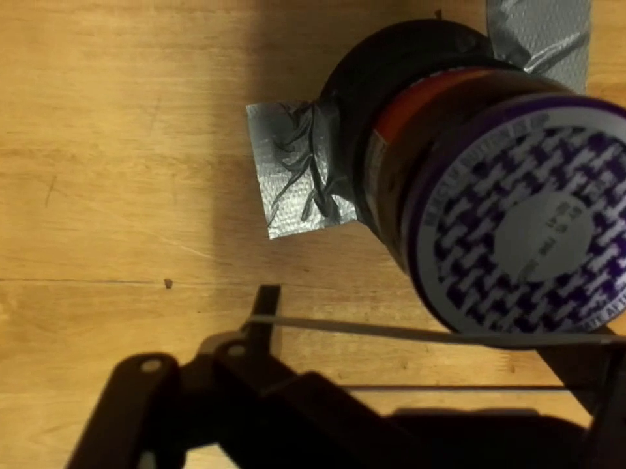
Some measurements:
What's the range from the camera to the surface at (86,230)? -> Its depth is about 10.1 inches.
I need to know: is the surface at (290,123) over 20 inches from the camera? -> no
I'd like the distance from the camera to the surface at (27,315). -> Somewhere near 10.8 inches.
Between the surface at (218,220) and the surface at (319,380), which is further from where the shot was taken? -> The farther one is the surface at (218,220).
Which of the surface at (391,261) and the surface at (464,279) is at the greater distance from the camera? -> That's the surface at (391,261).
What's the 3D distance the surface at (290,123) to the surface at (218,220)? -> Just about 2.5 inches.
